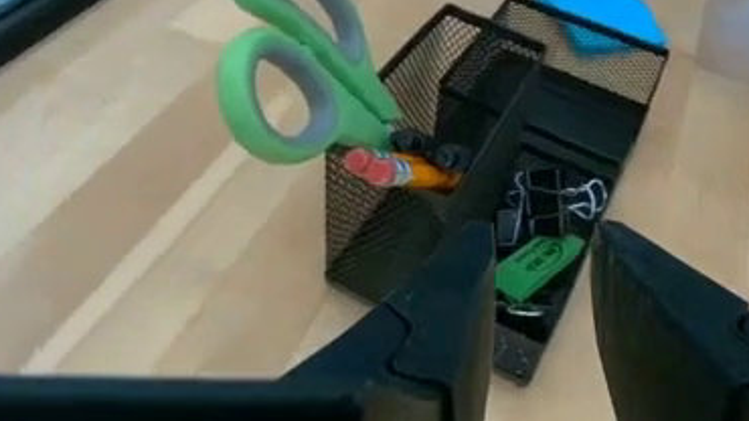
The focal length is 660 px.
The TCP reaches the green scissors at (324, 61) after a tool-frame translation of 0.06 metres left, 0.01 metres up and 0.12 metres forward.
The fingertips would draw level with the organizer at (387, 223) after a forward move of 0.16 metres.
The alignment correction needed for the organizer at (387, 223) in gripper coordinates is 0.05 metres left and 0.08 metres down.
